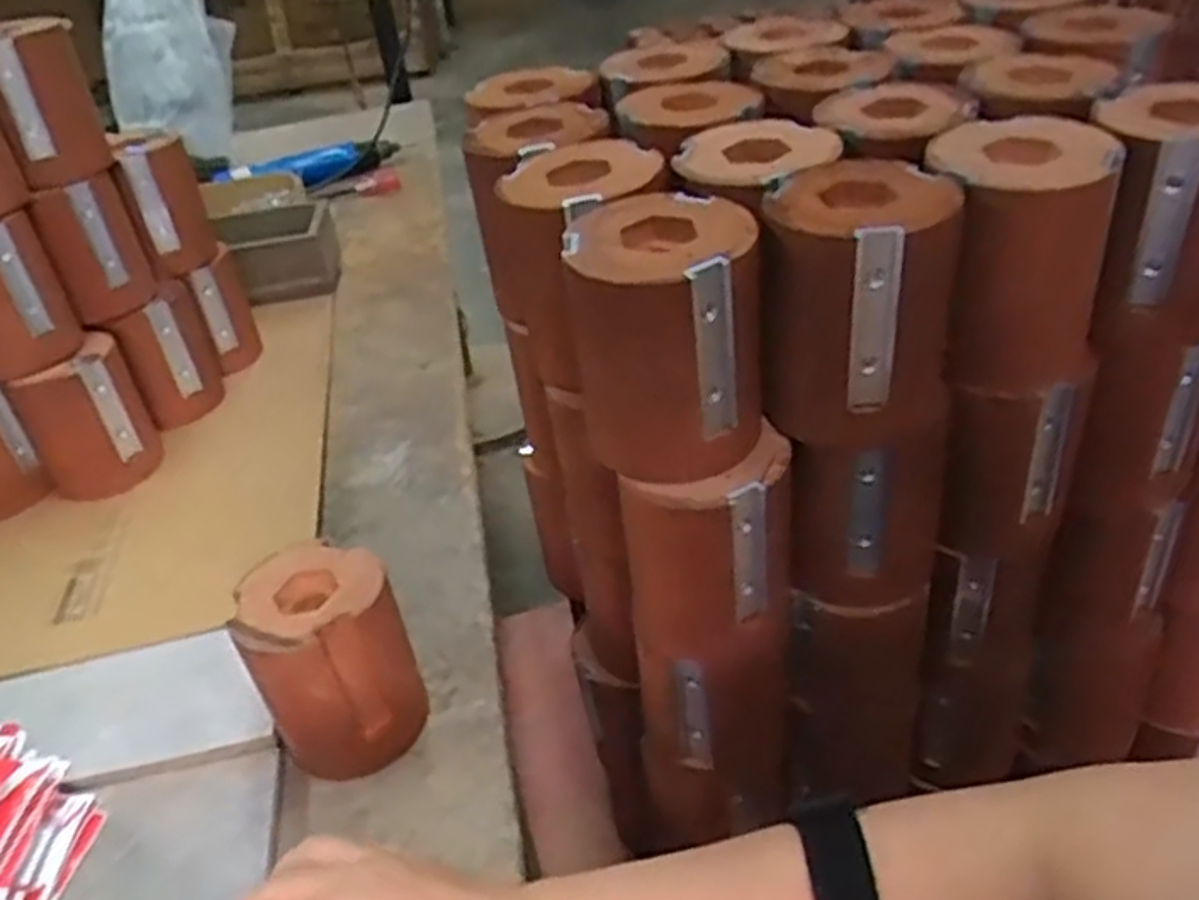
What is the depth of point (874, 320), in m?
0.403
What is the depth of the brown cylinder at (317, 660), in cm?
52.4
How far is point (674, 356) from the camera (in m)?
0.396
